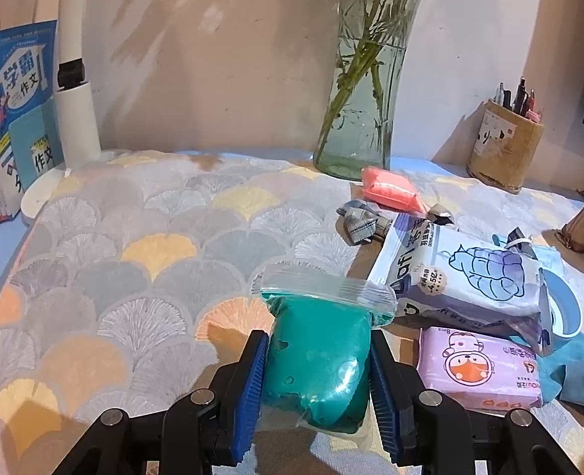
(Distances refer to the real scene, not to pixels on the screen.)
Q: What's the length of the vector from point [346, 215] to point [217, 184]?
A: 12.8 cm
Q: Is the camera more than 16 cm away from point [293, 395]? Return a boolean.
A: false
Q: What's the camera depth reading for point [203, 215]?
A: 25.0 cm
Q: Find the real distance, not the image one, between point [310, 173] and point [203, 215].
A: 13.7 cm
